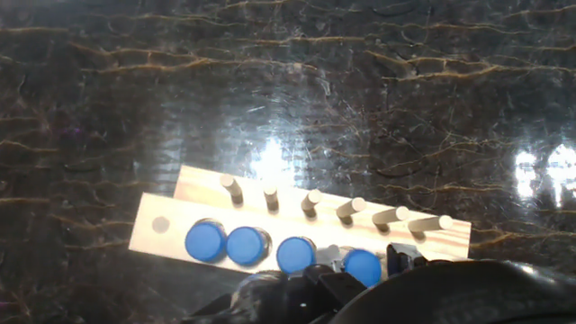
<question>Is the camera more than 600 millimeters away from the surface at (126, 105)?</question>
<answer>No</answer>
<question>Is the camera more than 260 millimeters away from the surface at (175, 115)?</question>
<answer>Yes</answer>
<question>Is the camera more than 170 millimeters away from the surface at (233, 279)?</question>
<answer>Yes</answer>
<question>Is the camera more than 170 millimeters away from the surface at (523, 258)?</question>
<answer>Yes</answer>
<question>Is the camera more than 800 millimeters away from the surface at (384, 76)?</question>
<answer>No</answer>
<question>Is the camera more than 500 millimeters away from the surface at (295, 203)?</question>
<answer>No</answer>
